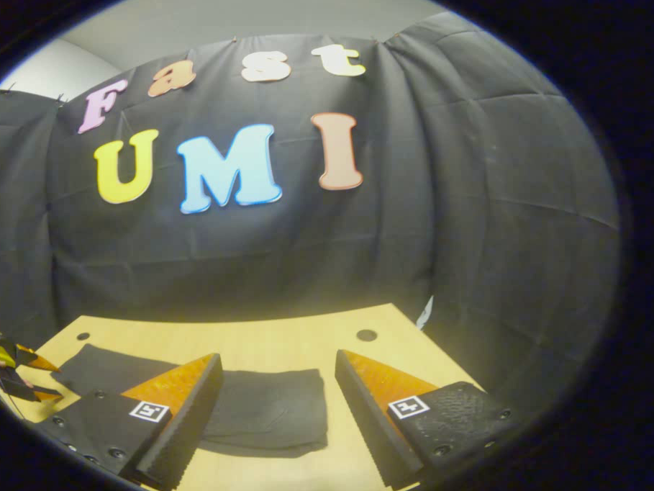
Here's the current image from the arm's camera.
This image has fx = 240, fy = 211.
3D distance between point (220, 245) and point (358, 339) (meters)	0.505
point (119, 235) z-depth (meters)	0.566
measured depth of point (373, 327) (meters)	0.559
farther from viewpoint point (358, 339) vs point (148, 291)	point (148, 291)
